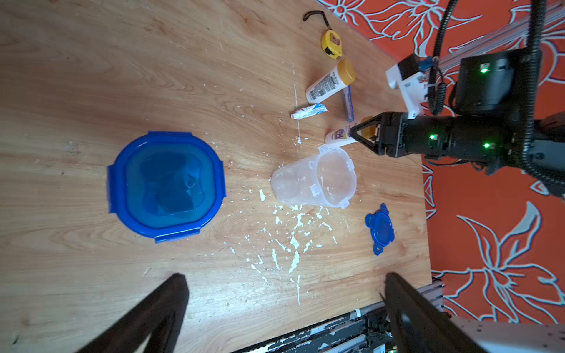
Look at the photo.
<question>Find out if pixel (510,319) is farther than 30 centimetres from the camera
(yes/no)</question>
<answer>yes</answer>
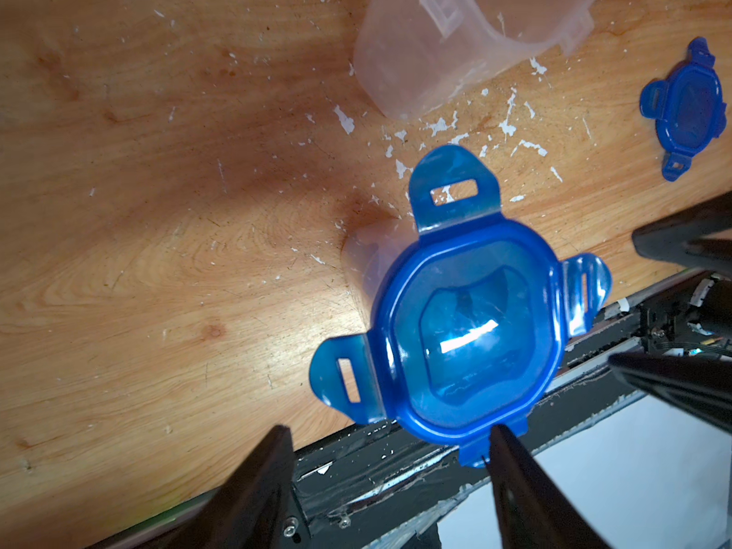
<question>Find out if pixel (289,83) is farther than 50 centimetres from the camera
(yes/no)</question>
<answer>no</answer>
